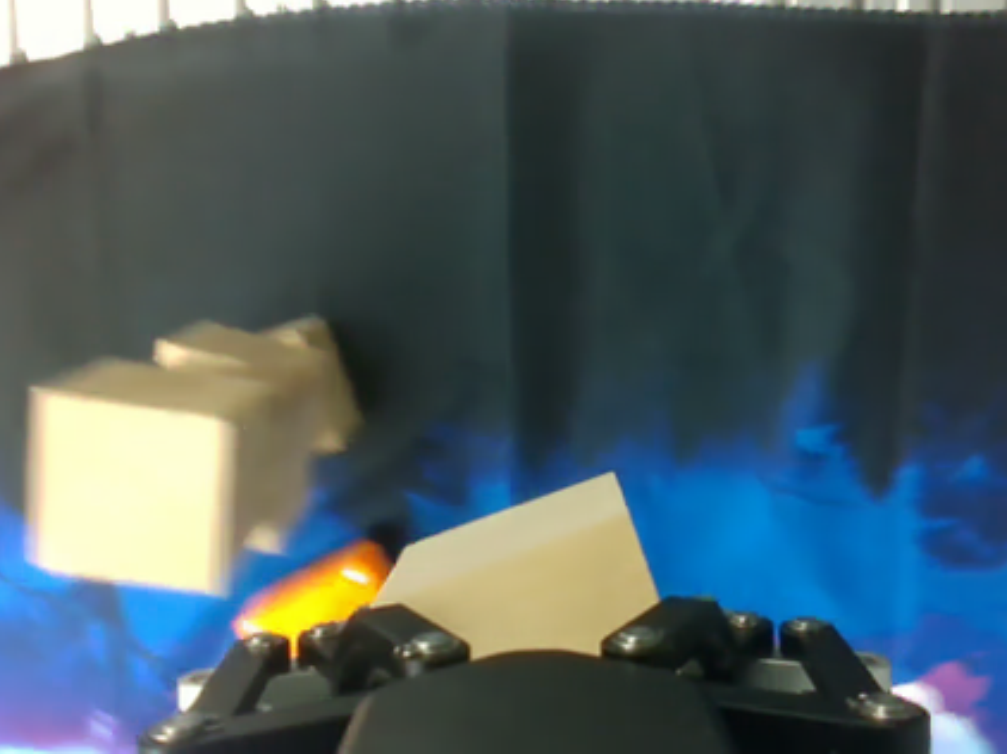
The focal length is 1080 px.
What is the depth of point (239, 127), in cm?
57.0
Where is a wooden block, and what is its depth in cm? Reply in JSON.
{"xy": [149, 433], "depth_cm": 34.8}
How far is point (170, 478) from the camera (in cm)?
35.0
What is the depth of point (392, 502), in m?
0.595
